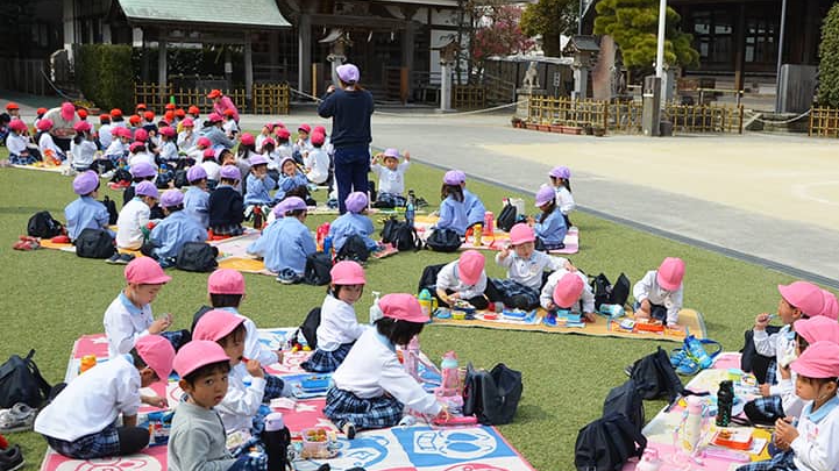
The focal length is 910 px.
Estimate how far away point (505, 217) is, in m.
11.797
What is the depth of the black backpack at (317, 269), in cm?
910.2
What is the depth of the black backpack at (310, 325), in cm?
690.2
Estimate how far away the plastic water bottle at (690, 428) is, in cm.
526.6
